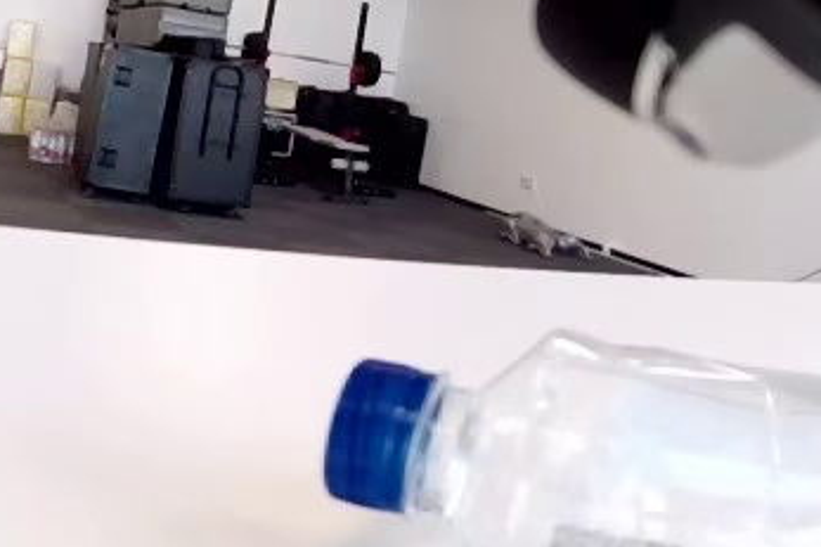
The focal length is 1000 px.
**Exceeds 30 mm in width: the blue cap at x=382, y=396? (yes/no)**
no

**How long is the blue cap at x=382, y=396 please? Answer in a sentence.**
The true length of the blue cap at x=382, y=396, not its pixel size, is 28 mm.

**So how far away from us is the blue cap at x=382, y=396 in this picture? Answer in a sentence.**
The blue cap at x=382, y=396 lies at roughly 184 mm from the camera.

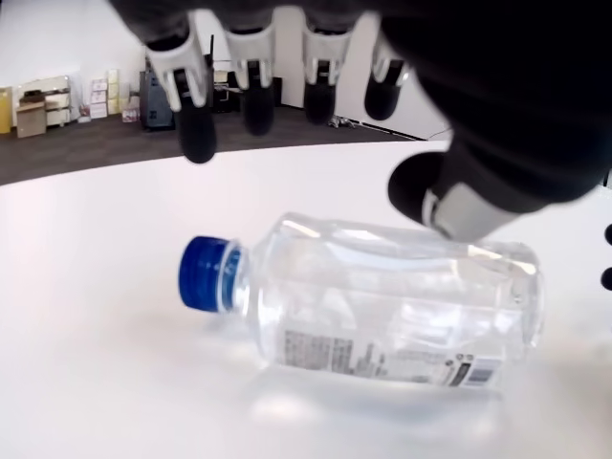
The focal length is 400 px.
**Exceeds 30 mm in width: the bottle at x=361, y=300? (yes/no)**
yes

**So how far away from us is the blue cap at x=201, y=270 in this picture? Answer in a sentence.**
The blue cap at x=201, y=270 lies at roughly 145 mm from the camera.

